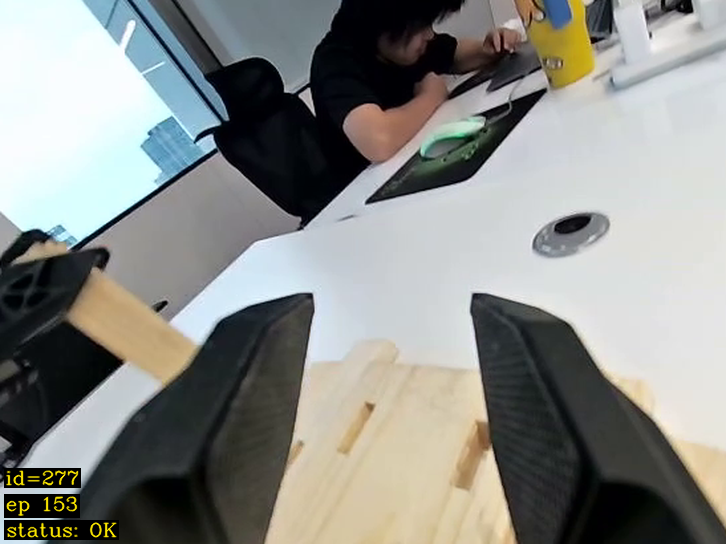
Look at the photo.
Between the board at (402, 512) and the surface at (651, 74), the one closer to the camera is the board at (402, 512).
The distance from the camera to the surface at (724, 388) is 6.5 in.
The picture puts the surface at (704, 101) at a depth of 14.3 in.
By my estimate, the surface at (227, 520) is 2.3 in from the camera.
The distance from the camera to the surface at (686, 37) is 17.3 in.
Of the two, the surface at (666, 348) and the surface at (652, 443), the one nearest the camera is the surface at (652, 443).
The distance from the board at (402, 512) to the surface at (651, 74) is 21.6 in.
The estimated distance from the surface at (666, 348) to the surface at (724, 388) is 1.3 in.
